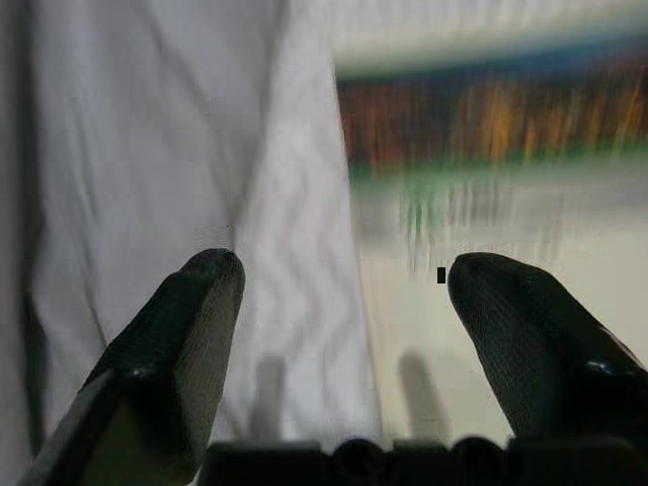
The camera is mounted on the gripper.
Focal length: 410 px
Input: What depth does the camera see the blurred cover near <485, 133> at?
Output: 230 millimeters
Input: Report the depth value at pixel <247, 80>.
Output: 239 millimeters
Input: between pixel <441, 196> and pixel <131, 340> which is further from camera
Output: Pixel <441, 196>
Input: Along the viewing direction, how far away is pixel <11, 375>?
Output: 166 millimeters
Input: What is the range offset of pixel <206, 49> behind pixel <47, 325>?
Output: 61 millimeters
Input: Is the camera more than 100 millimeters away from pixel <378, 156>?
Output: Yes
